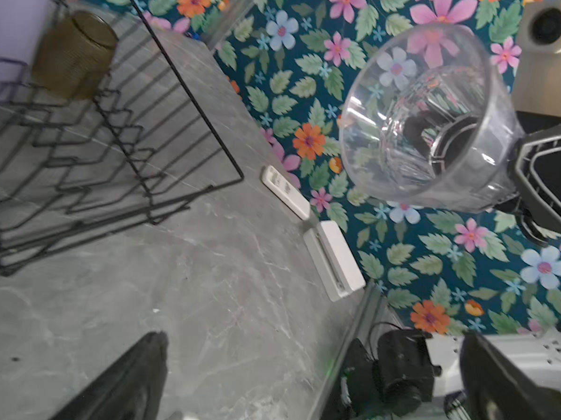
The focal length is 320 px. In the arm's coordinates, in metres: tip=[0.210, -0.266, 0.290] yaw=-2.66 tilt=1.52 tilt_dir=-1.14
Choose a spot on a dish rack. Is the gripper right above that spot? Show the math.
Dish rack: at (28, 173)
Where the gripper would land: below the image
Error right in the image ≈ -0.148 m
Error up in the image ≈ 0.226 m
Image right, in the arm's axes = (cos(yaw), sin(yaw)) = (cos(-2.66), sin(-2.66)) = (-0.886, -0.463)
Image up, in the arm's axes = (-sin(yaw), cos(yaw)) = (0.463, -0.886)
Move = error right * image right + error up * image up = -0.148 * (-0.886, -0.463) + 0.226 * (0.463, -0.886) = (0.236, -0.132) m
Goal = tip + move = (0.210, -0.266) + (0.236, -0.132) = (0.446, -0.398) m
Distance to move = sqrt(0.236^2 + (-0.132)^2) = 0.270 m
Lined up (within 0.02 m)? 0.270 >= 0.02, so no
